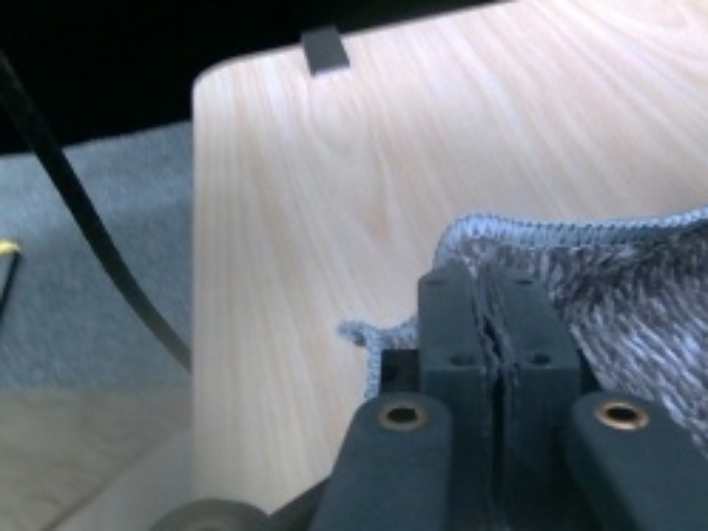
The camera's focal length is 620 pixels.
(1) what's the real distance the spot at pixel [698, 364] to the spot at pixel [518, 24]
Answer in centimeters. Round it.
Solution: 24 centimeters
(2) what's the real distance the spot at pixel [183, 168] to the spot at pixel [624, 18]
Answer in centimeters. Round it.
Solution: 135 centimeters
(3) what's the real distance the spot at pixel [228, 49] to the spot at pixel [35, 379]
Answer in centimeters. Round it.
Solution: 70 centimeters
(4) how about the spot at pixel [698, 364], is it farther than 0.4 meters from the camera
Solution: No
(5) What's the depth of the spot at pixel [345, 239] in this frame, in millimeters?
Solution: 235 millimeters
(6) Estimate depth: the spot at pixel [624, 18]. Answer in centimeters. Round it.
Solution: 32 centimeters
